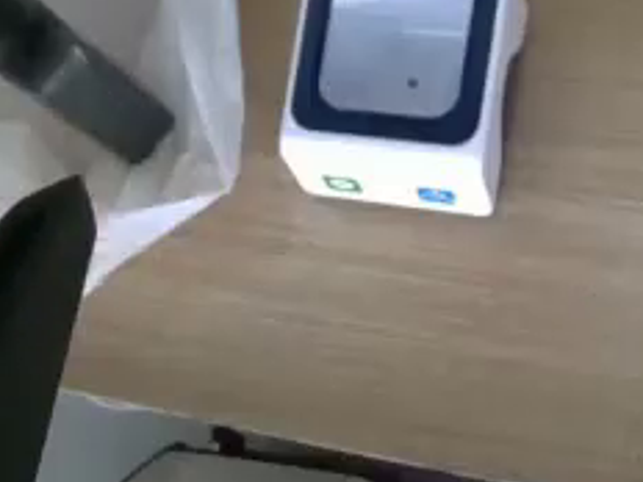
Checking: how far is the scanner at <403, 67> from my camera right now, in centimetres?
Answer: The depth of the scanner at <403, 67> is 39 centimetres.
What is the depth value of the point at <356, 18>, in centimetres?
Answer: The depth of the point at <356, 18> is 40 centimetres.
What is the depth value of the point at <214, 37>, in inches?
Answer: The camera is separated from the point at <214, 37> by 17 inches.
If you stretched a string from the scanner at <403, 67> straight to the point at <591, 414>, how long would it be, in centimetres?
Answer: Measured point to point, the scanner at <403, 67> and the point at <591, 414> are 17 centimetres apart.
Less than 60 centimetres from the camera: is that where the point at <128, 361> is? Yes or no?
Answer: yes
